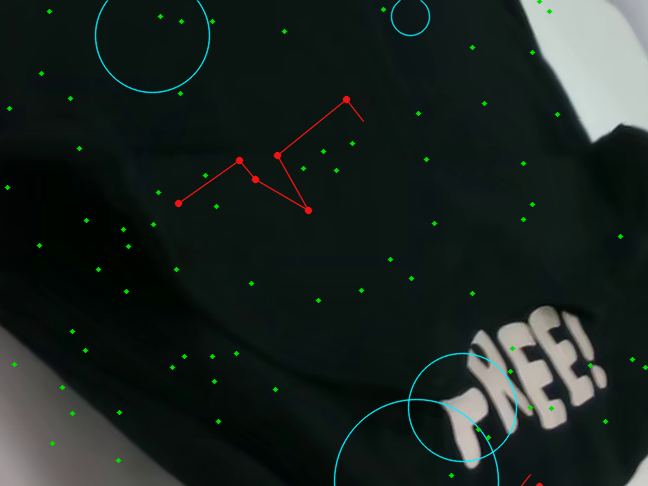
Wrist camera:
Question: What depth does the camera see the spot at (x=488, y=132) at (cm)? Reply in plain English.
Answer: It's 46.4 cm away.

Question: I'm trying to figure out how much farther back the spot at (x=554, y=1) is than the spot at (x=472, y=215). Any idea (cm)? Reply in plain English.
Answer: My estimate is 32.5 cm.

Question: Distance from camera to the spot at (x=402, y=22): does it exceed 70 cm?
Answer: Nope.

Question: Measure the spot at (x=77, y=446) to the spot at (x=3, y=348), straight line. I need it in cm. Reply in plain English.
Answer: About 3.3 cm.

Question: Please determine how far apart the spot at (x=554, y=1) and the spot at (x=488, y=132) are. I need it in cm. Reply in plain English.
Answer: Somewhere around 33.4 cm.

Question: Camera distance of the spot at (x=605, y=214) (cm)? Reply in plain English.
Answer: 51.9 cm.

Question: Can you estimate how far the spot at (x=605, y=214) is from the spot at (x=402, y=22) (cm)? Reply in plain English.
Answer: 18.9 cm

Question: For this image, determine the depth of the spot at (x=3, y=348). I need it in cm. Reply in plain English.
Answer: Maybe 21.9 cm.

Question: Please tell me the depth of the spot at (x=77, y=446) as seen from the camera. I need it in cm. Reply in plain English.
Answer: I'd estimate 22.0 cm.

